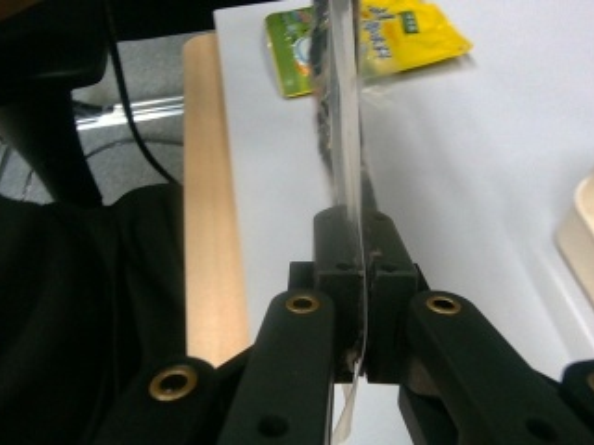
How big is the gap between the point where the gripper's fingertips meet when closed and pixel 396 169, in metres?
0.26

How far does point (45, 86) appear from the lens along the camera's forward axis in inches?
15.77

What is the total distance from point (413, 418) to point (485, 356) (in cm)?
2.3

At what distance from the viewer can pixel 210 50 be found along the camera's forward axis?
509mm

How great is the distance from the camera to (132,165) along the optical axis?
1.29 m

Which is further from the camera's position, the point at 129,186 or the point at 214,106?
the point at 129,186

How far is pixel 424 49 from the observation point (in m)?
0.42

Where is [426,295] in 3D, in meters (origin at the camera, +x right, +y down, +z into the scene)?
(0.025, 0.014, 0.076)

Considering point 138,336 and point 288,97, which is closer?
point 138,336

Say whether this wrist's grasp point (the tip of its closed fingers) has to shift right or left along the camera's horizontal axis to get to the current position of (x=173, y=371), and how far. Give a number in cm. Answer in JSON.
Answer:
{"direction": "left", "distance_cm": 3.0}

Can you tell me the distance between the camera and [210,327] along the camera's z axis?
304mm

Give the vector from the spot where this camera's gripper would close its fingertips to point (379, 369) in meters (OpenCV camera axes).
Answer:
(0.005, 0.025, -0.026)

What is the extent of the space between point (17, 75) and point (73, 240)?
18.3cm

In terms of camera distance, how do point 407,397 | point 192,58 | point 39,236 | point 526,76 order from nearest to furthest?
point 407,397 → point 39,236 → point 526,76 → point 192,58

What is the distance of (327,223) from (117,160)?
1.35 metres

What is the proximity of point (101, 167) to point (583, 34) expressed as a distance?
1.28m

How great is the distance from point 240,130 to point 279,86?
0.240ft

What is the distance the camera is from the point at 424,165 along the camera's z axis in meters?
0.35

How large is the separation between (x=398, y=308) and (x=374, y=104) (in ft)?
1.15

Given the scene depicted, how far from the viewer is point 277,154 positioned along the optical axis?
1.233ft

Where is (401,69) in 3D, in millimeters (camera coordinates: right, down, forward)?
(108, -158, 412)

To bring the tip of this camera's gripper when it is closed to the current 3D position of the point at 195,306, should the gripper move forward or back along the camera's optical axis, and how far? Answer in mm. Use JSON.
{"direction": "forward", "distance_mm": 205}

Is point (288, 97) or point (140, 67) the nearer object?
point (288, 97)

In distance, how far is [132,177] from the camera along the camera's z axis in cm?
126.9

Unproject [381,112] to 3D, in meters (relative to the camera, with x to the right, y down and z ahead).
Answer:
(0.083, -0.109, 0.394)

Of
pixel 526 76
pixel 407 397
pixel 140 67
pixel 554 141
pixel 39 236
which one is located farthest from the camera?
pixel 140 67

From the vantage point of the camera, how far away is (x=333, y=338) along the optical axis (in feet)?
0.21
